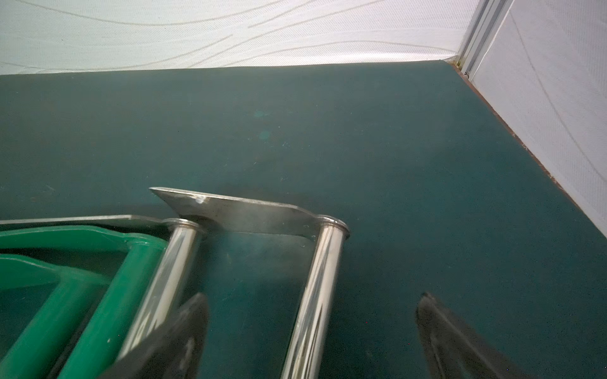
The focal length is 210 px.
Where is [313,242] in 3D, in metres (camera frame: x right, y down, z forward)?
(0.007, 0.045, 0.186)

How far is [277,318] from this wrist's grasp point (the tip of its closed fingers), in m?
0.071

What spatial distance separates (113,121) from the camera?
29.2 centimetres

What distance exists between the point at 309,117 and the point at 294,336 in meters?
0.239

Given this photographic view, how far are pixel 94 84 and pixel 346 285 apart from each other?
0.486m

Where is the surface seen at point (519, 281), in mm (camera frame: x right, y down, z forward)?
(166, 69, 165)

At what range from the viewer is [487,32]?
1.147ft

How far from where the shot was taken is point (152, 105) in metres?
0.315

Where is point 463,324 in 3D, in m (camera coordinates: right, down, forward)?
(0.054, 0.044, 0.073)

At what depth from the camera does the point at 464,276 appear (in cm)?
16.8

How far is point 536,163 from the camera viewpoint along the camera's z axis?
0.795 feet

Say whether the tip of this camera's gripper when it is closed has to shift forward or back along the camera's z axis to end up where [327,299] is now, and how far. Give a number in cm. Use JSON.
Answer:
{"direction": "forward", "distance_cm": 4.8}

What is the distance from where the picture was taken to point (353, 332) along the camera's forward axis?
14.7cm

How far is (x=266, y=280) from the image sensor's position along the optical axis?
16.7 cm

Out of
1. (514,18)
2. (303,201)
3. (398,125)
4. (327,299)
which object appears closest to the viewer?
(327,299)

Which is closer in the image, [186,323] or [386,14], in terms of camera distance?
[186,323]

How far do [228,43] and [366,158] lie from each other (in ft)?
1.032

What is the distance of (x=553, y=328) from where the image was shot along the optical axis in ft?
0.483

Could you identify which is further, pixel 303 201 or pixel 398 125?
pixel 398 125

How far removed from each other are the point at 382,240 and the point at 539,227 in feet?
0.478

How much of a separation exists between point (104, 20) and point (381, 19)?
0.456 meters

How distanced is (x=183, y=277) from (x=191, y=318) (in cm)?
7.8

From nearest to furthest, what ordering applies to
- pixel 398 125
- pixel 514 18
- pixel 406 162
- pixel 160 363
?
pixel 160 363
pixel 406 162
pixel 398 125
pixel 514 18

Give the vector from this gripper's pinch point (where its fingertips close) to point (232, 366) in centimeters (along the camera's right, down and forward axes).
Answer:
(-4.8, 5.7, 4.1)

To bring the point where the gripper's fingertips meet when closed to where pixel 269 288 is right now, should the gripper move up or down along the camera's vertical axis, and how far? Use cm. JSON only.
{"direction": "down", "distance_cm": 2.3}

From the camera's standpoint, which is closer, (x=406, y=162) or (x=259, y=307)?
(x=259, y=307)

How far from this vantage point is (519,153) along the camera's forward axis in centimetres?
25.2
